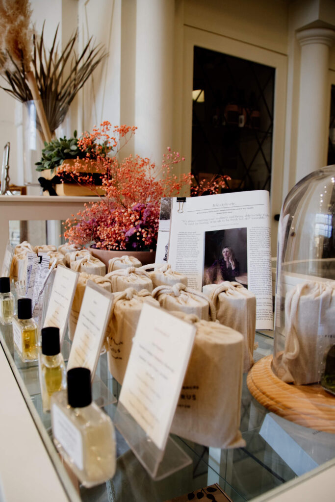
which one is more distant the acrylic card holder at (154, 391) or the dried flower arrangement at (125, 192)
(A) the acrylic card holder (B) the dried flower arrangement

(B)

What's the depth of the perfume bottle at (83, 430) in this frame?
(A) 4350 mm (B) 2030 mm (C) 947 mm (D) 442 mm

(D)

What is the depth value of the terracotta pot at (115, 254)?
(A) 1888 mm (B) 952 mm

(B)

